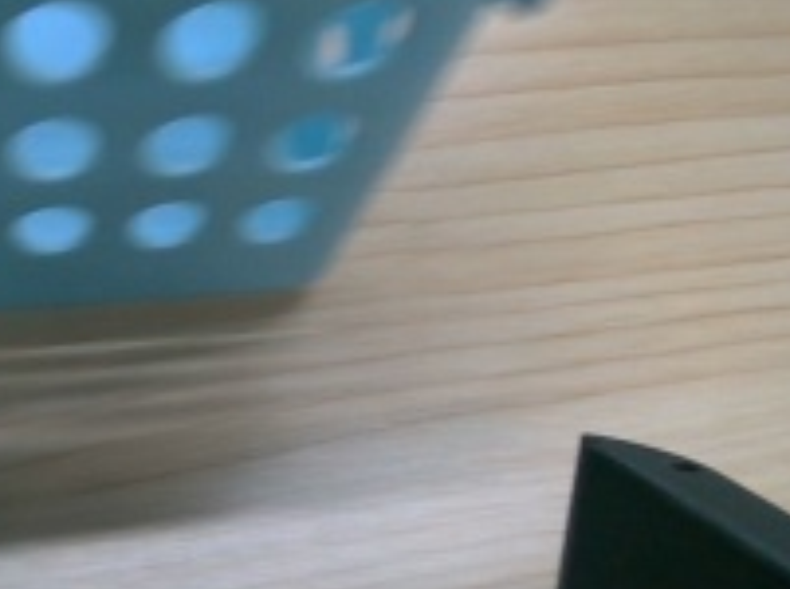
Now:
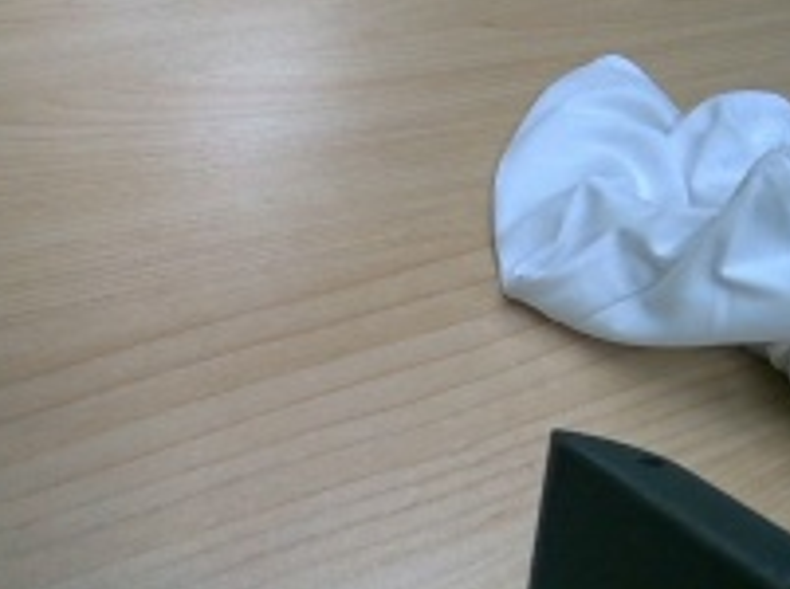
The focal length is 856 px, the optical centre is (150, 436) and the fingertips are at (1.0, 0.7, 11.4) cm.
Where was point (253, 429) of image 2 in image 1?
[698, 173]
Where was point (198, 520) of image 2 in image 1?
[643, 258]
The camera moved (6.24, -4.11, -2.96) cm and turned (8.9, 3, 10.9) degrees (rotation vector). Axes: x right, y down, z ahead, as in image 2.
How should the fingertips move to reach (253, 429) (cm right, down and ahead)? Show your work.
In image 1: (698, 173)
Lens distortion: small
Without the rotation = (698, 173) rotated by (-8.9, -3, -10.9) degrees = (573, 231)
Shift in x = 573 - 253 = 320 px
Pixels from centre = 573 - 150 = 423 px
Depth = (focal length * move right - pixels from centre * move ahead) / shift = (856 * 6.24 - 423 * (-2.96)) / 320 = (5341.44 - (-1252.08)) / 320 = 6593.52 / 320 = 20.6 cm
Right of the camera = (x - centre x) * depth / focal length = (253 - 150) * 20.6 / 856 = 2.5 cm
Down from the camera = (y - centre y) * depth / focal length = (429 - 436) * 20.6 / 856 = -0.2 cm
Offset = (right, down, depth) - fingertips = (2.5, -0.2, 20.6) - (1.0, 0.7, 11.4) = (1.5, -0.9, 9.2) cm
Would the fingertips close on that exact spot? no
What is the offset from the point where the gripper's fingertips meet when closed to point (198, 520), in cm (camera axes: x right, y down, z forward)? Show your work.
In image 1: (643, 258)
Lens distortion: small
Without the rotation = (643, 258) rotated by (-8.9, -3, -10.9) degrees = (545, 315)
Shift in x = 545 - 198 = 347 px
Pixels from centre = 545 - 150 = 395 px
Depth = (focal length * move right - pixels from centre * move ahead) / shift = (856 * 6.24 - 395 * (-2.96)) / 347 = (5341.44 - (-1169.2)) / 347 = 6510.64 / 347 = 18.8 cm
Right of the camera = (x - centre x) * depth / focal length = (198 - 150) * 18.8 / 856 = 1.1 cm
Down from the camera = (y - centre y) * depth / focal length = (520 - 436) * 18.8 / 856 = 1.8 cm
Offset = (right, down, depth) - fingertips = (1.1, 1.8, 18.8) - (1.0, 0.7, 11.4) = (0.1, 1.1, 7.4) cm
Would the fingertips close on that exact spot? no
